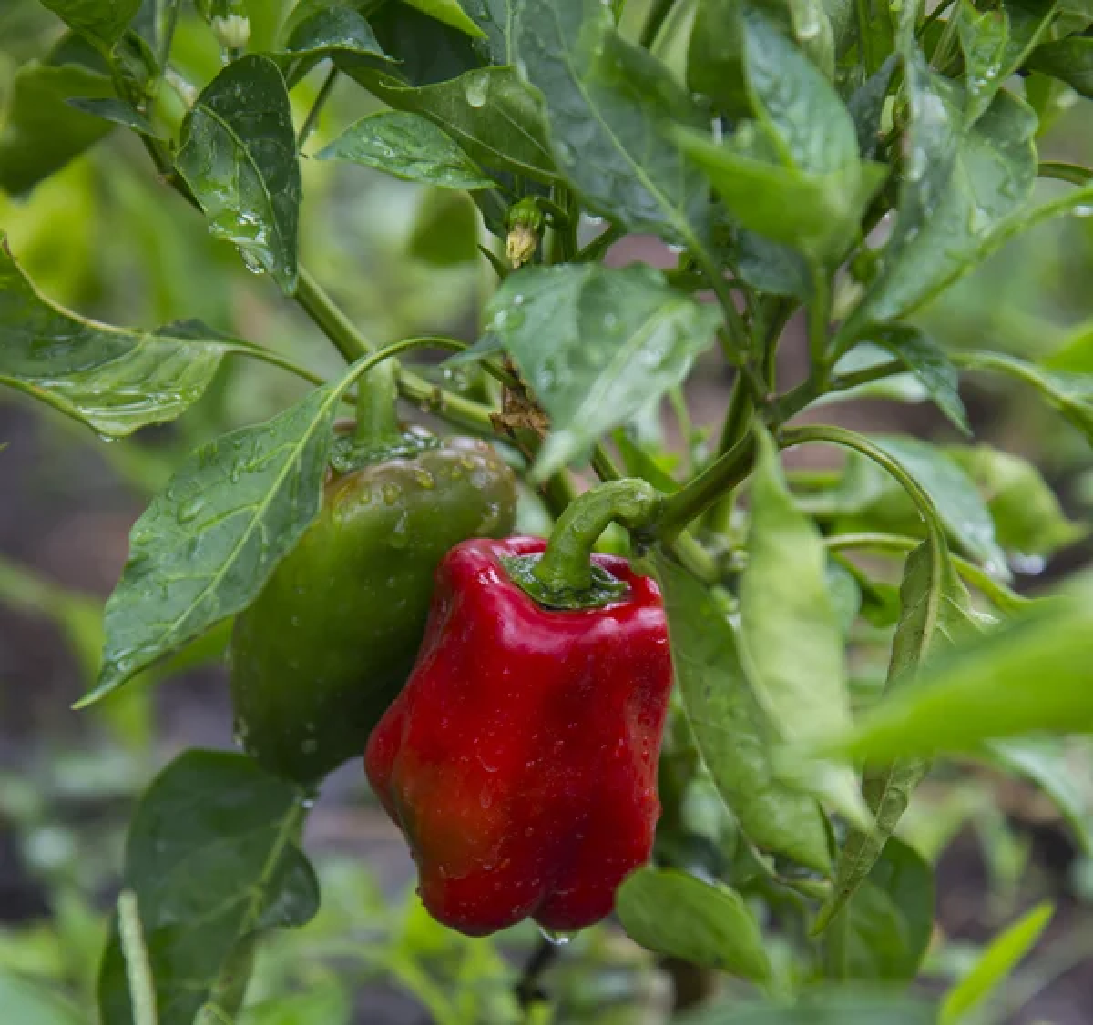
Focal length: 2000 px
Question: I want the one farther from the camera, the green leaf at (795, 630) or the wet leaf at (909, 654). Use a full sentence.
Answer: Between the green leaf at (795, 630) and the wet leaf at (909, 654), the more distant from the lens is the wet leaf.

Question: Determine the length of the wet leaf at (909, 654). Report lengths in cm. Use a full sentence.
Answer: The overall length of the wet leaf at (909, 654) works out to 9.5 cm.

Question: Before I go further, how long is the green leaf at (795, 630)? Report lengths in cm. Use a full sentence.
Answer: Measured end to end, the green leaf at (795, 630) is approximately 7.8 cm.

